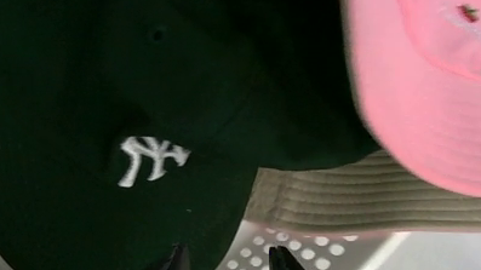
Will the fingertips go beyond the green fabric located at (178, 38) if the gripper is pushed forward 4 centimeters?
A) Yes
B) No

B

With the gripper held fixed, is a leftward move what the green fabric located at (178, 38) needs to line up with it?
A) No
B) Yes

A

